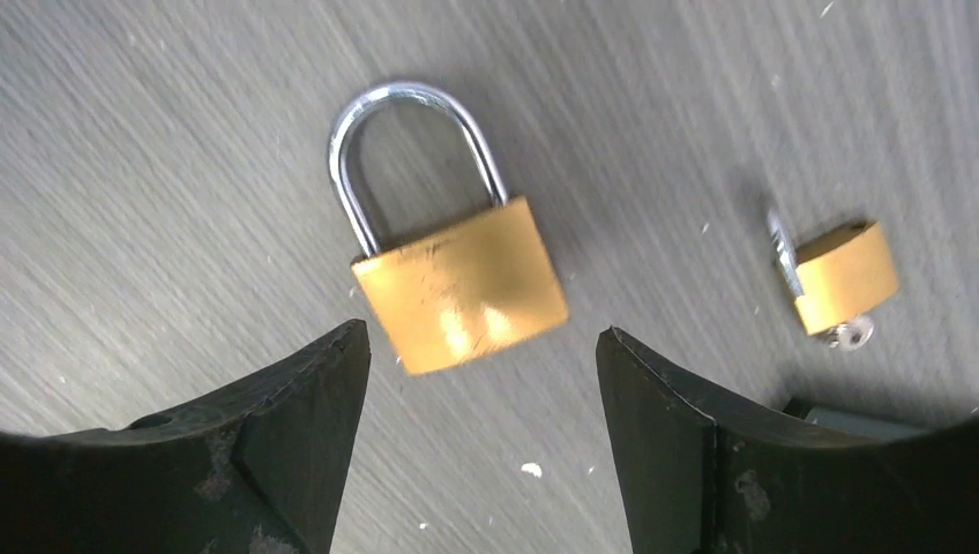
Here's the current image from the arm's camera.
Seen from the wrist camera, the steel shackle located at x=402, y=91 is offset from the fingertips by 2.7 cm to the left.
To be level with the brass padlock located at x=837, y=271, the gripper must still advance 3.6 cm.
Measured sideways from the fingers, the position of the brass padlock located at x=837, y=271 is 13.0 cm to the right.
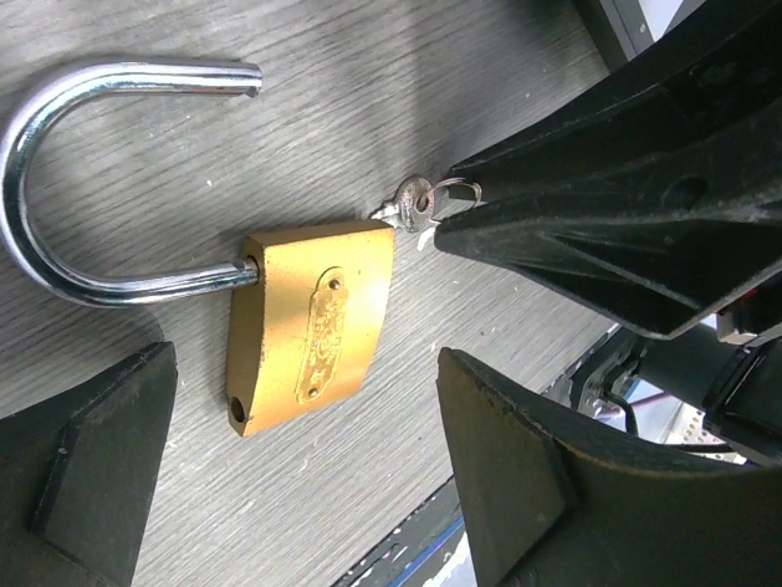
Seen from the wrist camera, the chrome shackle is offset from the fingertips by 4.0 cm to the left.
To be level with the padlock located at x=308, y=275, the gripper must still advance 1.9 cm.
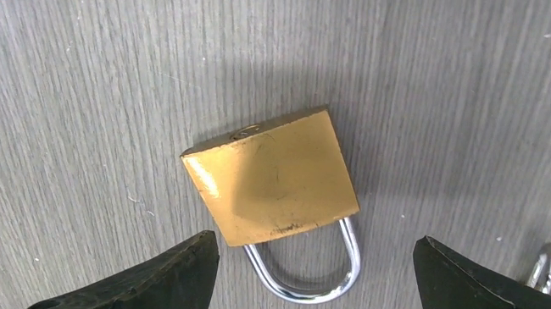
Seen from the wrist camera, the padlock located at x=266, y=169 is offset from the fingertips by 2.1 cm to the left.
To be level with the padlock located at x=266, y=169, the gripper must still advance 2.6 cm.
